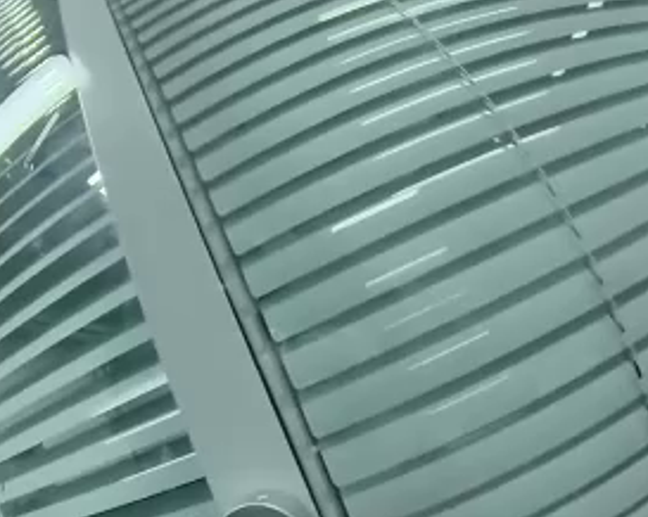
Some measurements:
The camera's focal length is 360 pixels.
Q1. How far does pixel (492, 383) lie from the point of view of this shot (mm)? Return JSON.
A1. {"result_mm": 138}

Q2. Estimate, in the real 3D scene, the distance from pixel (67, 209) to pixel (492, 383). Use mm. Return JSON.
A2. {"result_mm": 254}

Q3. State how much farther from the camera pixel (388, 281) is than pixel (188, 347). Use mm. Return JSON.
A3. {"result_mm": 21}

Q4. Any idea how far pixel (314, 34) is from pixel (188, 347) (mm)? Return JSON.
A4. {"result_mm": 194}

